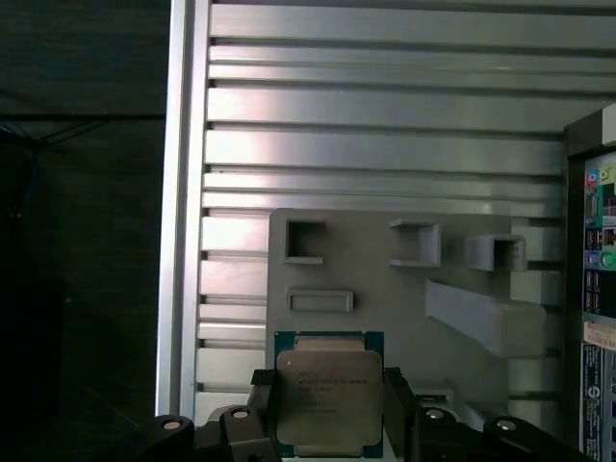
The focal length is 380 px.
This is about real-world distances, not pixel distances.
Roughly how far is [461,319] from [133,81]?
4.247 ft

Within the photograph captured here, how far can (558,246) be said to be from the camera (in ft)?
1.144

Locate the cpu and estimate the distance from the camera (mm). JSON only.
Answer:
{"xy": [327, 395], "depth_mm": 151}

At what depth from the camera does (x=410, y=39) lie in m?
0.354

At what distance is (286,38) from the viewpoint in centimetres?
35.5

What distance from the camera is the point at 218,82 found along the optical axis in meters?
0.356

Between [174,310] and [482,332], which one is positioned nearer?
[482,332]

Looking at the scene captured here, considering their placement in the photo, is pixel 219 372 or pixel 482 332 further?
pixel 219 372

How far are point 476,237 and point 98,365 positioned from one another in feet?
4.055

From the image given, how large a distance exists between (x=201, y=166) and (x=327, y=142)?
0.387 feet

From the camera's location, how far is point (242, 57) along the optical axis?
35.4cm

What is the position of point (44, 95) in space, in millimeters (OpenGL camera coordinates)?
(-850, 453, -1227)

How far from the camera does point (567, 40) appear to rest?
1.162 ft

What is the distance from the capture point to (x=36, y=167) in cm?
120.9

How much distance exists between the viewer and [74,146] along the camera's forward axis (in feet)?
3.980

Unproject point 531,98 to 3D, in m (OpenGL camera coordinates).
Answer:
(0.211, 0.127, -0.353)

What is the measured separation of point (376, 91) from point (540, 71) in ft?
0.508
